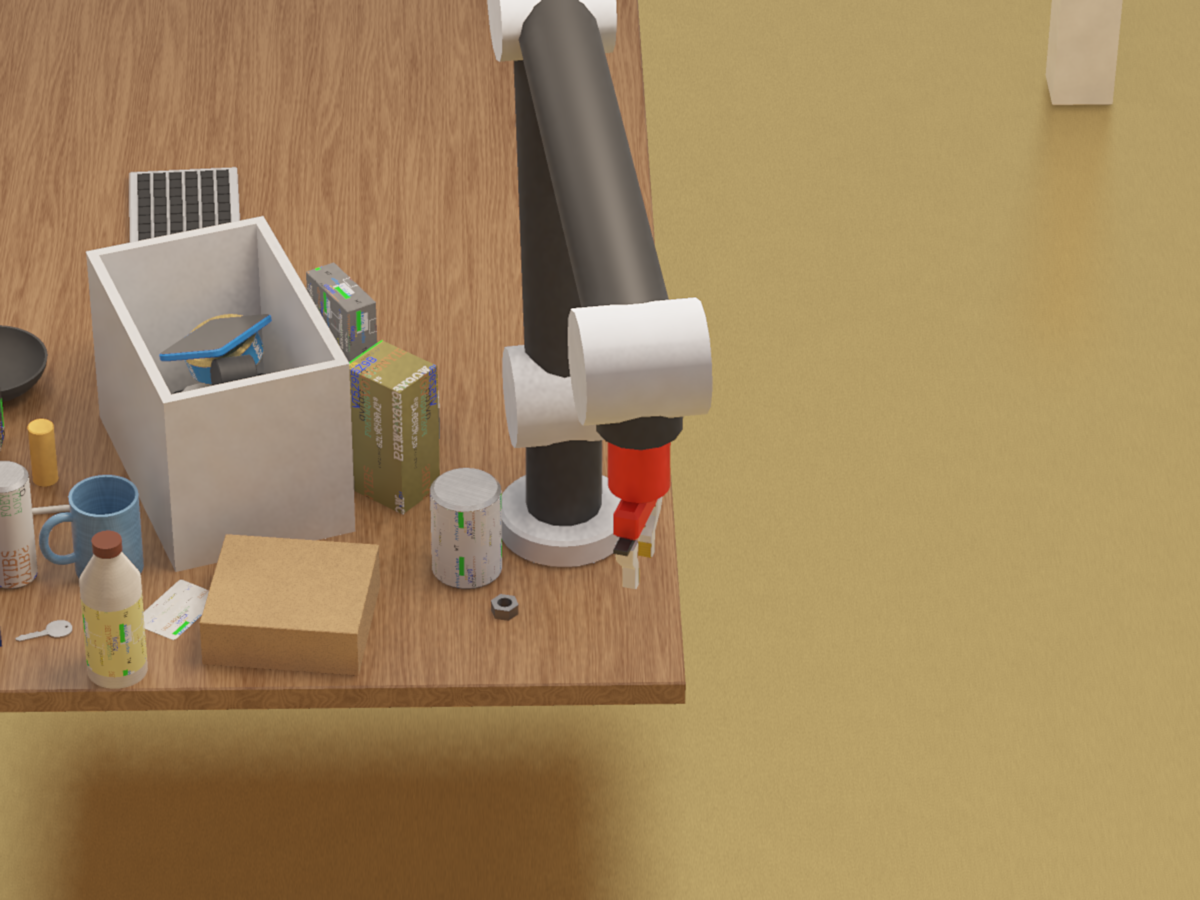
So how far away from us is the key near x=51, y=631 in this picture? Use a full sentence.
The photo places the key near x=51, y=631 at a depth of 4.14 m.

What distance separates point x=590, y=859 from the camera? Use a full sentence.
The camera sees point x=590, y=859 at a depth of 4.81 m.

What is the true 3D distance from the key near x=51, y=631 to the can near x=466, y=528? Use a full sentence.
The 3D distance between the key near x=51, y=631 and the can near x=466, y=528 comes to 0.44 m.

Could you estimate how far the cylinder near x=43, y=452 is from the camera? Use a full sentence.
Seen from the camera, the cylinder near x=43, y=452 lies at a depth of 4.31 m.

